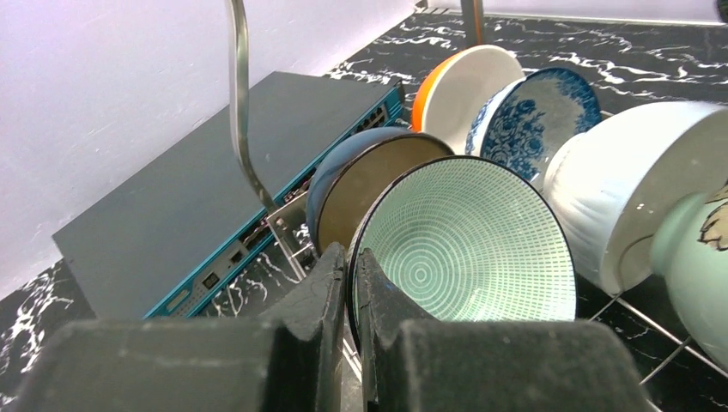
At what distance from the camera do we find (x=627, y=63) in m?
0.462

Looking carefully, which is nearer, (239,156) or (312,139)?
(239,156)

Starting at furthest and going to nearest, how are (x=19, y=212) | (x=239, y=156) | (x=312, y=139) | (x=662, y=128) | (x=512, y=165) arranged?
(x=19, y=212) → (x=312, y=139) → (x=512, y=165) → (x=239, y=156) → (x=662, y=128)

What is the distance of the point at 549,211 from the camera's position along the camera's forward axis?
169mm

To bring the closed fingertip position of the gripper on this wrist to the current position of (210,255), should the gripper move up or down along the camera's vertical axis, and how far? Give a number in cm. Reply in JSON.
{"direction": "down", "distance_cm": 3.0}

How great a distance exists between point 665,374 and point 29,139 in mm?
725

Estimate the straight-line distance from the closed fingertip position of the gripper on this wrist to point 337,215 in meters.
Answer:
0.087

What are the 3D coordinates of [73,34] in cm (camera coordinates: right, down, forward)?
(-37.9, -23.4, 49.0)

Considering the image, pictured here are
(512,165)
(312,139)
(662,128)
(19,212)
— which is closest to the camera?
(662,128)

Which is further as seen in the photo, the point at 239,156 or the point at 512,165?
the point at 512,165

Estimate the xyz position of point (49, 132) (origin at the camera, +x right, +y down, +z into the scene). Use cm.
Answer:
(-42.8, -10.7, 50.9)

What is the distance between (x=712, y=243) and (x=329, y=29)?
2.289ft

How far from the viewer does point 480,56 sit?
0.297 meters

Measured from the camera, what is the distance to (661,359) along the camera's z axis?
240 millimetres

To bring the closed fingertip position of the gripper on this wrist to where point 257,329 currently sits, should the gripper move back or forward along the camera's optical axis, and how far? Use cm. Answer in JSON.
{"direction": "back", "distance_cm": 11.6}

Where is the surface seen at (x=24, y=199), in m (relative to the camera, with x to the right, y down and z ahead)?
(-0.471, -0.014, 0.518)

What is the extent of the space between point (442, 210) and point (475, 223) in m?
0.019

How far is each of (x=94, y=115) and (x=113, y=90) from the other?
4.5 centimetres

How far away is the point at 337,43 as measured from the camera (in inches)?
29.35

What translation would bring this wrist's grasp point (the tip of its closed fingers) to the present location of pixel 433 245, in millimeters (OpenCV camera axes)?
(39, 0, 27)

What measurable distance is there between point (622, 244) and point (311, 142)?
36.0 cm

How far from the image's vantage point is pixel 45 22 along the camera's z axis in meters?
0.469

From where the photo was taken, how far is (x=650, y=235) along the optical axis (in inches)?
8.07

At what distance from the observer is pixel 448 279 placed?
7.03 inches

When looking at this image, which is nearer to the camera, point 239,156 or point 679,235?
point 679,235

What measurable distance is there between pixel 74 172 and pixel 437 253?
593 millimetres

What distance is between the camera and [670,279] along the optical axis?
198 mm
